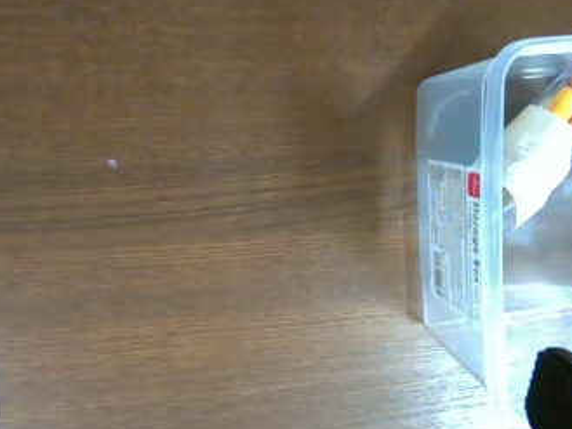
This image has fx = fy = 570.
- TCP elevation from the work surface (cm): 24
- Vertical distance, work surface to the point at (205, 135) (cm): 0
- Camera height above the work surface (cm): 33
